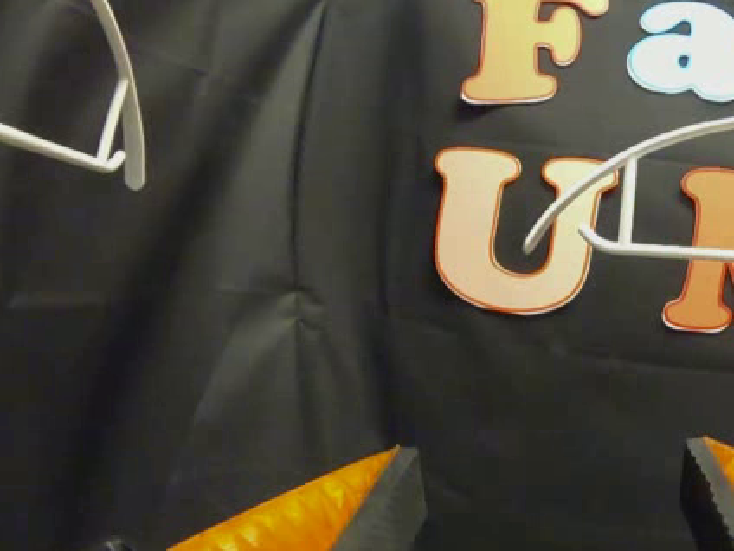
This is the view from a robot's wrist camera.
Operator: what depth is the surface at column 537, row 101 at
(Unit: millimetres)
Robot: about 941mm
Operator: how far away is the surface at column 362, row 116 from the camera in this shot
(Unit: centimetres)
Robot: about 106.7cm
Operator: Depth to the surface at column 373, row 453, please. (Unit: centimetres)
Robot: about 100.5cm
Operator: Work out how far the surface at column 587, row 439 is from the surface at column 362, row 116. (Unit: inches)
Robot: about 31.3in
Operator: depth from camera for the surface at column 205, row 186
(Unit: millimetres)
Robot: about 911mm
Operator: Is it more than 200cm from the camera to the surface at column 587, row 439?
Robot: no
